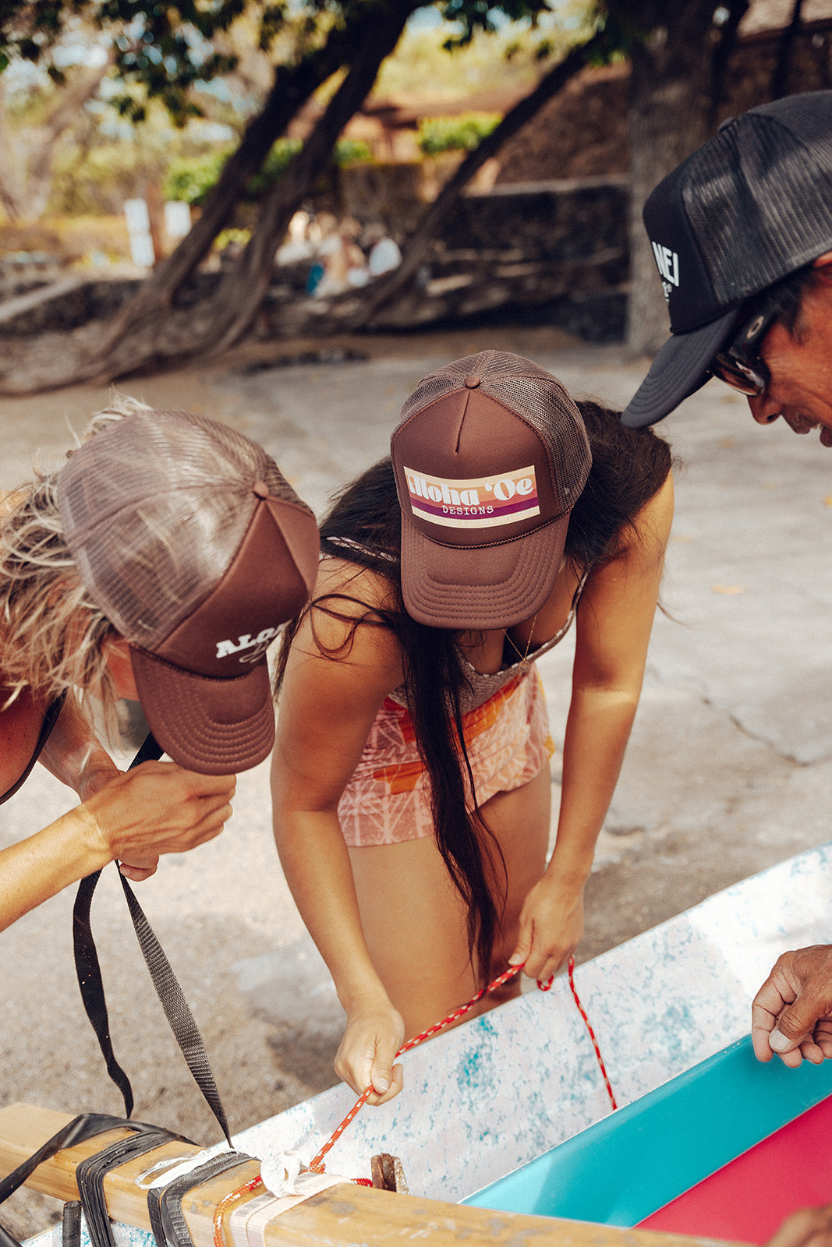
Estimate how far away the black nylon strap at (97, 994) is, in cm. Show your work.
Edges: (89, 874), (127, 1117)
Physical span ≈ 32.7 cm
Span in pixels = √((127 - 89)² + (1117 - 874)²) = 246 px
Focal length ≈ 990 px
Distance = focal length · physical span / span in pixels = 990 · 32.7 / 246 = 131.6 cm
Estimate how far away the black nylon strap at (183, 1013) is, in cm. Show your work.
Edges: (120, 875), (231, 1143)
Physical span ≈ 37.2 cm
Span in pixels = √((231 - 120)² + (1143 - 875)²) = 290 px
Distance = focal length · physical span / span in pixels = 990 · 37.2 / 290 = 127.0 cm
